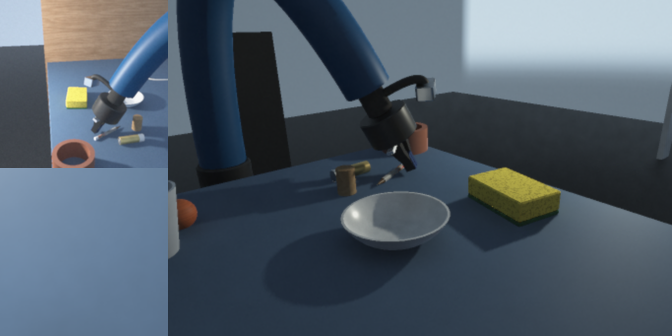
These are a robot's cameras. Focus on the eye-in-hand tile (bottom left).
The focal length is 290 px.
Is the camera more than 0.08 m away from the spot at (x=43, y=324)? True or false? true
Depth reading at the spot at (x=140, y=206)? Estimated at 0.140 m.
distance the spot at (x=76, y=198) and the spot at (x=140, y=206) Just about 0.030 m.
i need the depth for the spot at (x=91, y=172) Roughly 0.142 m.
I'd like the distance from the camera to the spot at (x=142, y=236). It's about 0.138 m away.
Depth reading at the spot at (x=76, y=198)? 0.141 m or so.
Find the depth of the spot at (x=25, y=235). I'd say 0.139 m.
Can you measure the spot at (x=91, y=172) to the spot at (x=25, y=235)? Close to 0.044 m.
